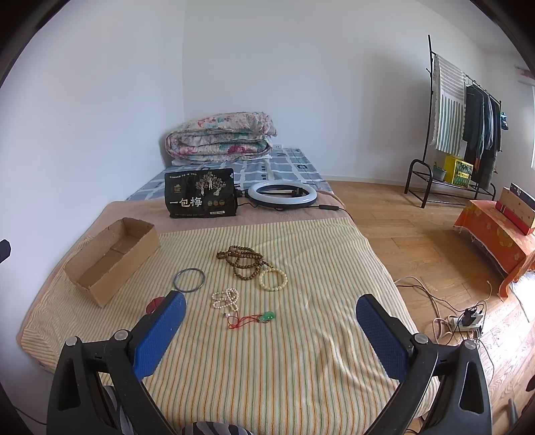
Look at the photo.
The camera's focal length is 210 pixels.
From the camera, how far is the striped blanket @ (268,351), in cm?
28.4 cm
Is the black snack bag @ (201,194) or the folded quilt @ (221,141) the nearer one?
the black snack bag
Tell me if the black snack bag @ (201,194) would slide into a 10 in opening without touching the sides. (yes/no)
yes
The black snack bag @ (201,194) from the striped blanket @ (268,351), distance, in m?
0.496 m
